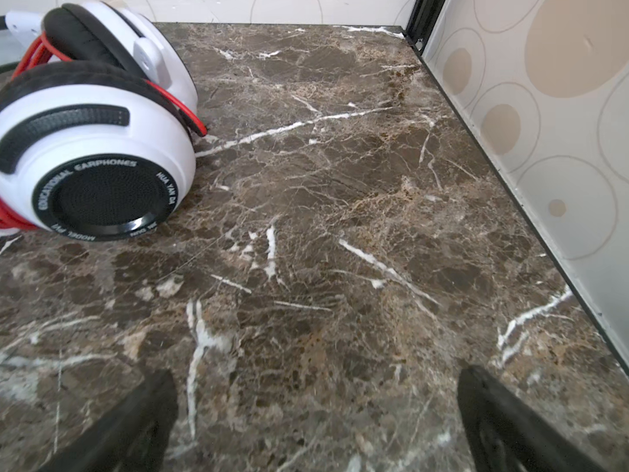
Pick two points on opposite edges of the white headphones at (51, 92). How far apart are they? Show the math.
Physical size ≈ 12.4 cm
Edge pixels: (50, 10), (55, 231)
Size in pixels = √((55 − 50)² + (231 − 10)²) = 221 px
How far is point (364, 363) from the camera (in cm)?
18.7
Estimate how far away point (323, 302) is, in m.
0.20
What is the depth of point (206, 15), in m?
0.39
